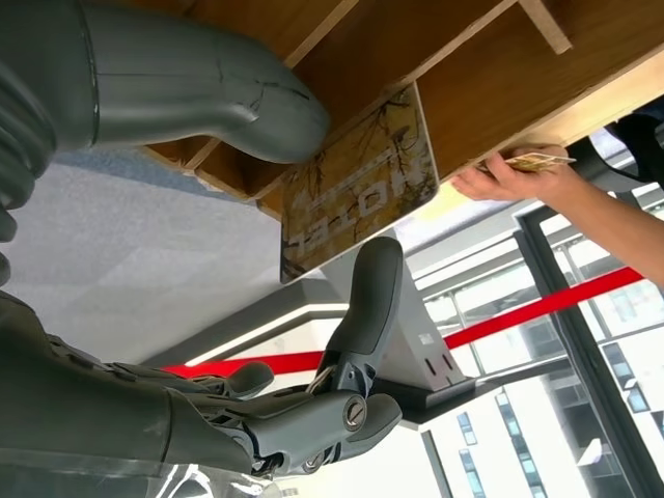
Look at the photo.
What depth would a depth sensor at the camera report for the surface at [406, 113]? 0.12 metres from the camera.
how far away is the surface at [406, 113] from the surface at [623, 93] My estimate is 0.44 metres.
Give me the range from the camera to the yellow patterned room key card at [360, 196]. I'd say 0.12 metres.
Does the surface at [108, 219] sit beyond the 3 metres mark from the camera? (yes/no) No.
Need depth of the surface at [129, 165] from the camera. About 1.58 metres.
